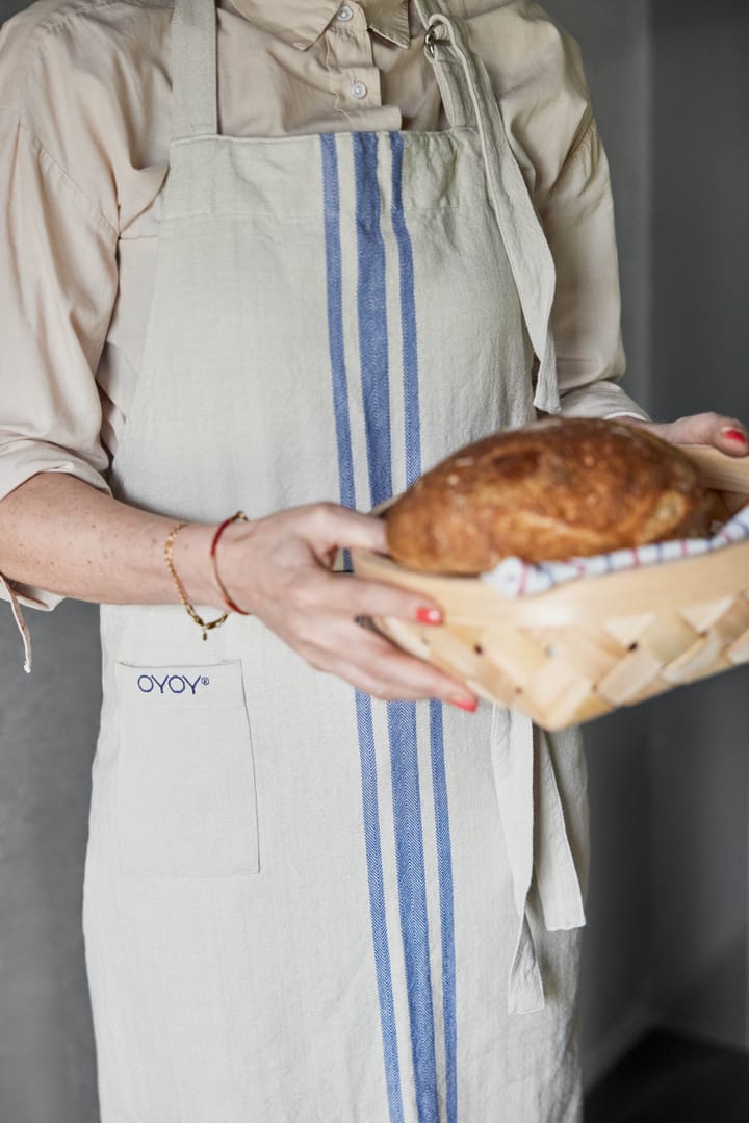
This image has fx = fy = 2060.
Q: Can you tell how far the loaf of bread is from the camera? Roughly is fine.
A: 1.3 metres
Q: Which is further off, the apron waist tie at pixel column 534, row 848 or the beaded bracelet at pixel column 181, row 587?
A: The apron waist tie
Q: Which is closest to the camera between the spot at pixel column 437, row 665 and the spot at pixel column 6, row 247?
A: The spot at pixel column 437, row 665
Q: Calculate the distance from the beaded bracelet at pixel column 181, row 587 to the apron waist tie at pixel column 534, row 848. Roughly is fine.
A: 0.4 metres
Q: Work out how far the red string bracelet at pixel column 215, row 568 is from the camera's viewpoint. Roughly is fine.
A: 1.4 metres
